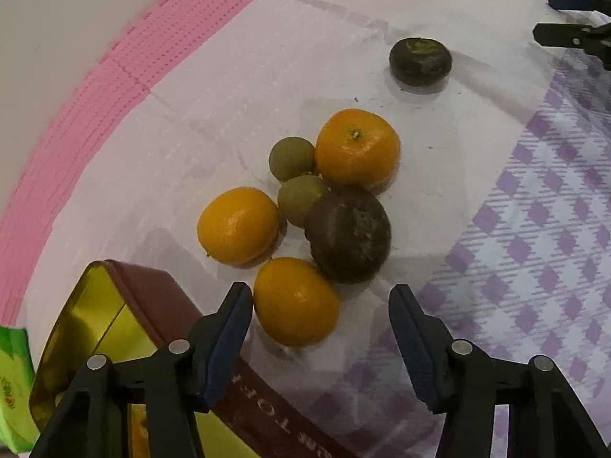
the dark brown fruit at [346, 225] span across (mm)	35
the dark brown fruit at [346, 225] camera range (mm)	119
